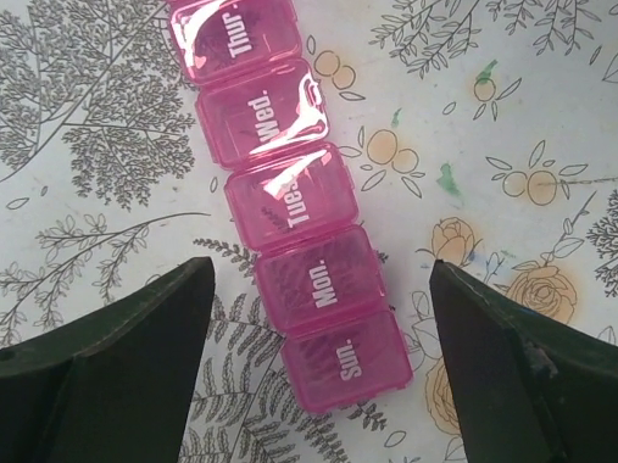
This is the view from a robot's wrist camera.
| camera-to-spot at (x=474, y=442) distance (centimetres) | 10.9 |
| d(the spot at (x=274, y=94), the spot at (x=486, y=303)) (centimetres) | 9.1 |
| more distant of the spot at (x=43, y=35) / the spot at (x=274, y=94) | spot at (x=43, y=35) |
